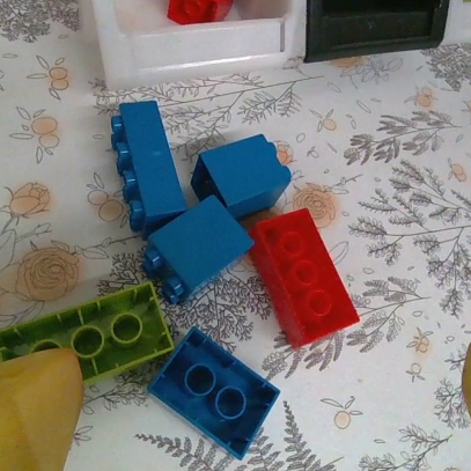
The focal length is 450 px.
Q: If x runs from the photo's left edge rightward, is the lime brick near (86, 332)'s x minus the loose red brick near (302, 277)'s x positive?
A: no
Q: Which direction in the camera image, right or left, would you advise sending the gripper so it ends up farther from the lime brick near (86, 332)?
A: right
